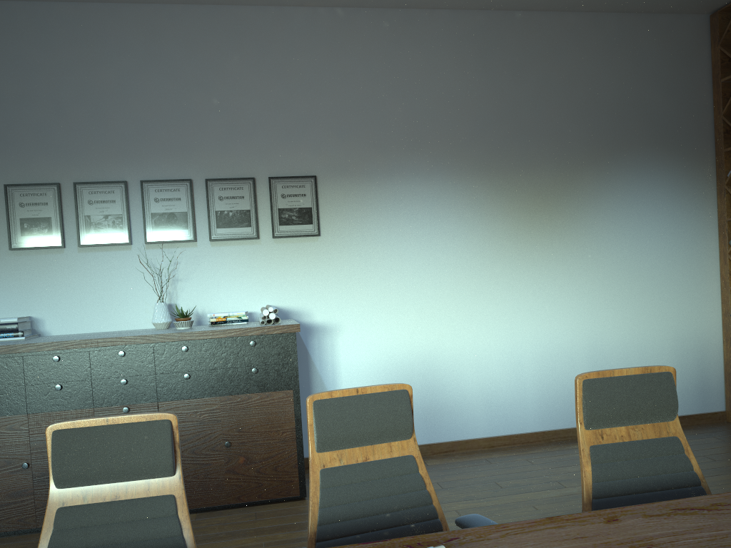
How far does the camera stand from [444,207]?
17.4 feet

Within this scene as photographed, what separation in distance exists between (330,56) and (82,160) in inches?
82.1

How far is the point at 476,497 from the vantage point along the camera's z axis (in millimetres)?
4249

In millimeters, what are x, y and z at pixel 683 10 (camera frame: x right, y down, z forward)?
(2810, -2589, 5588)

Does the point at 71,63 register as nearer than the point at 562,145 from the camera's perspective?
Yes

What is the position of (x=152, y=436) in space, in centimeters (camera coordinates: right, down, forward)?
(-67, 42, 200)

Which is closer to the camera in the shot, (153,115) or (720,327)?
(153,115)

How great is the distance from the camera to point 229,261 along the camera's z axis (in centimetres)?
498

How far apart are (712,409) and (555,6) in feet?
12.7

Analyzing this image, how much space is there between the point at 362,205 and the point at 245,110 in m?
1.18

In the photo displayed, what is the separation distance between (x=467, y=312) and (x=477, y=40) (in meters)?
2.29

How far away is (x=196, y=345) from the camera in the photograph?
424cm

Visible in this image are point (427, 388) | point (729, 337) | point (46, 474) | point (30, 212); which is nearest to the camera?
point (46, 474)

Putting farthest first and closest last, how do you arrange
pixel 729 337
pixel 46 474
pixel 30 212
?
pixel 729 337 → pixel 30 212 → pixel 46 474

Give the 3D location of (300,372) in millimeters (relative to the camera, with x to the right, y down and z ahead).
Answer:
(-522, 563, 5111)

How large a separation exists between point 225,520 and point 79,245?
2312mm

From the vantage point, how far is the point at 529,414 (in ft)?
18.0

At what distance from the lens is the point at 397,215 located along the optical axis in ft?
17.2

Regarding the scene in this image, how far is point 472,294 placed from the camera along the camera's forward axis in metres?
5.36

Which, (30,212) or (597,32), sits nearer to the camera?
(30,212)

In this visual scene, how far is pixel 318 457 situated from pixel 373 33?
4035 millimetres

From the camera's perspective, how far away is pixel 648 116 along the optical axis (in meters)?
5.63

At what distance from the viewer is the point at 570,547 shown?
1.60 metres
